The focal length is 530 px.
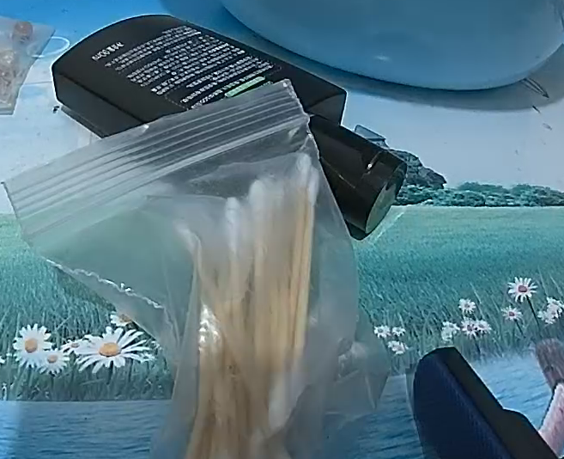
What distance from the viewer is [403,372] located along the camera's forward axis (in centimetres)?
12.5

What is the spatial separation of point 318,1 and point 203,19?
8.5 cm

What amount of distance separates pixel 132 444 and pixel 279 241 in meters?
0.055

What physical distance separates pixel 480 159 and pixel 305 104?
0.078 metres

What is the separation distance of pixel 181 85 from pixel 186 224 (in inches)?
2.48

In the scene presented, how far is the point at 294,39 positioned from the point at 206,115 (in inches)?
3.78

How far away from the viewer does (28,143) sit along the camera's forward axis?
0.547ft

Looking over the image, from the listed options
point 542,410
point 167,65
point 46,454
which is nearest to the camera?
point 46,454

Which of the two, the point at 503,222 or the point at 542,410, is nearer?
the point at 542,410

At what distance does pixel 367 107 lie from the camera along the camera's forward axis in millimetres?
206

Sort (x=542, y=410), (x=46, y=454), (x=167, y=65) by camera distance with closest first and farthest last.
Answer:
(x=46, y=454) < (x=542, y=410) < (x=167, y=65)

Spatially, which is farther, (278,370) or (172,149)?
(172,149)

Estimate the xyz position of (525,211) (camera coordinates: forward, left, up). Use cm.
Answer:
(17.4, -8.7, 0.6)

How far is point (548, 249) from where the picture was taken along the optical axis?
6.35 inches

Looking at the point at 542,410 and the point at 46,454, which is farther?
the point at 542,410

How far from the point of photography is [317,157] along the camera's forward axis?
141 millimetres

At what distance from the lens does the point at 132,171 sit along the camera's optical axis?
0.120 metres

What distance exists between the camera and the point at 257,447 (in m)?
0.095

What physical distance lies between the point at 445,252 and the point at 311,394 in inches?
2.83

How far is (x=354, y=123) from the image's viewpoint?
0.197m

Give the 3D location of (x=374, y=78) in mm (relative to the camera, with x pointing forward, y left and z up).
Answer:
(214, -40, 63)

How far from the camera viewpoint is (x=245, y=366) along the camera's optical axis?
102 millimetres

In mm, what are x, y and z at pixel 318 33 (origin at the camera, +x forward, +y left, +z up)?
(200, -16, 77)
